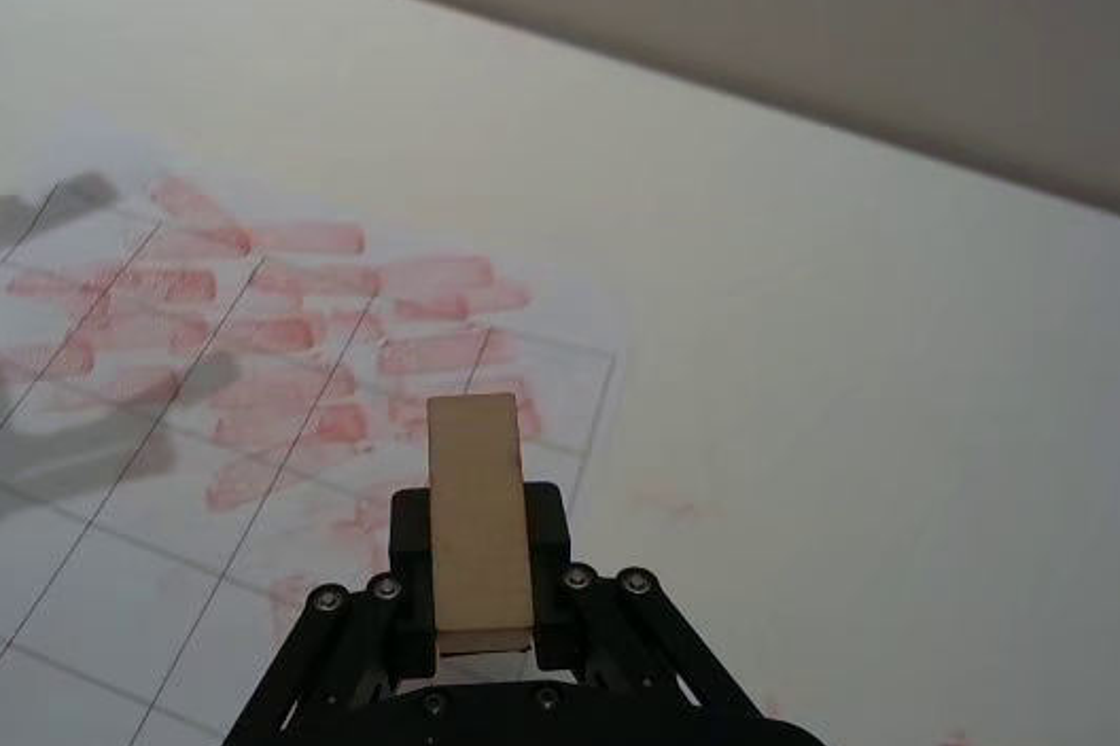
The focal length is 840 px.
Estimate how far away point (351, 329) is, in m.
0.278
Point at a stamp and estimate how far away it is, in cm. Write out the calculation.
Location: (478, 511)
Edge pixels: (472, 394), (485, 652)
Span in pixels = sqrt((485 - 472)^2 + (652 - 394)^2) = 258 px
True span: about 4.8 cm
Depth = focal length * true span / span in pixels = 840 * 4.8 / 258 = 15.6 cm
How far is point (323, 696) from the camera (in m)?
0.121
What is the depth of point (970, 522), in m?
0.257
